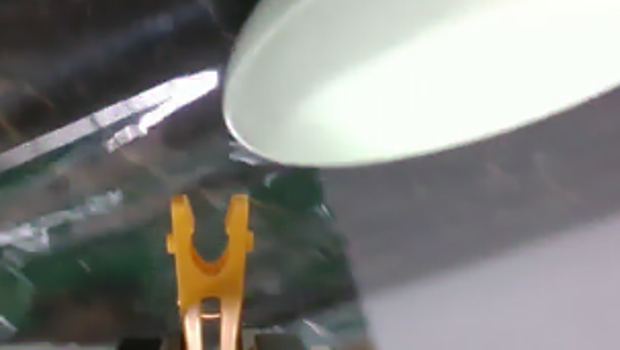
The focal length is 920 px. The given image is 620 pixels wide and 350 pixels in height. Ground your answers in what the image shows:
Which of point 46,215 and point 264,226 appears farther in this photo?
point 264,226

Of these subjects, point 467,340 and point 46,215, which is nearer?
point 46,215

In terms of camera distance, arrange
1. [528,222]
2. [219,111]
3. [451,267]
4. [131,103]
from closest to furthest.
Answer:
[131,103] → [219,111] → [528,222] → [451,267]

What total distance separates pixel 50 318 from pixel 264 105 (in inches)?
13.72

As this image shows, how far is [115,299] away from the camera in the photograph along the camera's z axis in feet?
2.00

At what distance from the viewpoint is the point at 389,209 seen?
1.986 ft

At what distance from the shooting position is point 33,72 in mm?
299

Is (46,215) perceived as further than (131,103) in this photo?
Yes

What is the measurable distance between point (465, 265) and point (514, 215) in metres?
0.14

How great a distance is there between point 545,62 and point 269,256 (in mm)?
284

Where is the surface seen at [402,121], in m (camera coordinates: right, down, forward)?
(0.037, -0.022, 0.381)

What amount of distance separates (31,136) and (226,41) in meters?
0.09

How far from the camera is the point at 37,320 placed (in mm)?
600

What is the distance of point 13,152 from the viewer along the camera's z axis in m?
0.35

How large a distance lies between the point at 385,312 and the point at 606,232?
0.742 feet

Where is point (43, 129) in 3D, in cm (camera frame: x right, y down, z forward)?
(-10.0, -1.7, 34.1)

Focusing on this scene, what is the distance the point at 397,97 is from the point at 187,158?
0.10m

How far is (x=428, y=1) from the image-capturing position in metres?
0.34

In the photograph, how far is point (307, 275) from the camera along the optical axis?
72.1 cm

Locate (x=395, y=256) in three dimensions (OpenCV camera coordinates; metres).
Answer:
(0.067, 0.064, 0.750)

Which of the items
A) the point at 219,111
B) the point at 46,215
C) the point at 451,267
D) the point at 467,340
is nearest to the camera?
the point at 219,111

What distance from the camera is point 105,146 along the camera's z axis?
1.226 ft

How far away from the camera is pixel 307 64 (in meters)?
0.32
